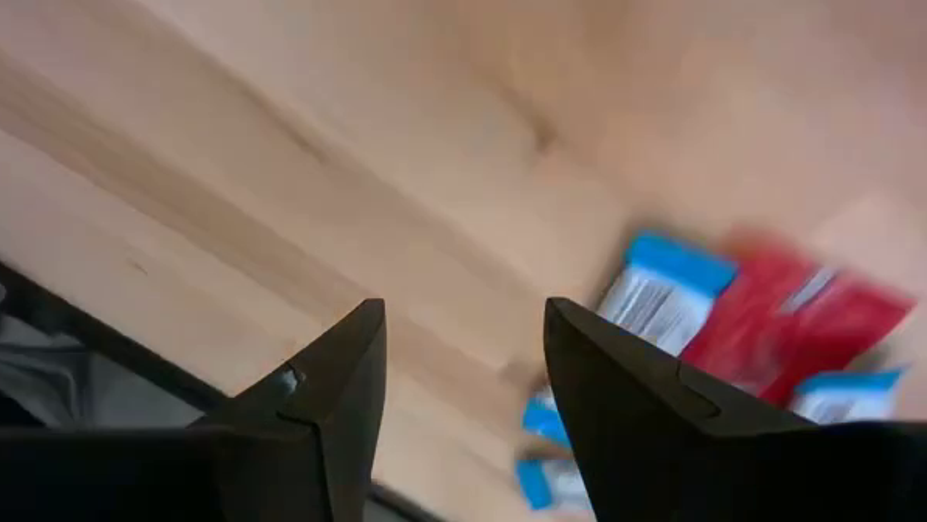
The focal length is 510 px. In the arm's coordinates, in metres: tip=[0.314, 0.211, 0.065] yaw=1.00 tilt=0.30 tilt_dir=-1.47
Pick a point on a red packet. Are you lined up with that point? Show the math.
Red packet: at (800, 314)
Spot straight below the gripper: (512, 190)
Offset right in the image: about 0.098 m
Offset up in the image: about -0.034 m
Image right, in the arm's axes = (cos(yaw), sin(yaw)) = (cos(1.00), sin(1.00)) = (0.540, 0.841)
Image up, in the arm's axes = (-sin(yaw), cos(yaw)) = (-0.841, 0.540)
Move = offset right * image right + offset up * image up = 0.098 * (0.540, 0.841) + (-0.034) * (-0.841, 0.540) = (0.082, 0.064) m
New position = tip + move = (0.314, 0.211) + (0.082, 0.064) = (0.396, 0.275) m
Length of the move = sqrt(0.082^2 + 0.064^2) = 0.104 m
Lined up (within 0.02 m)? 0.104 >= 0.02, so no
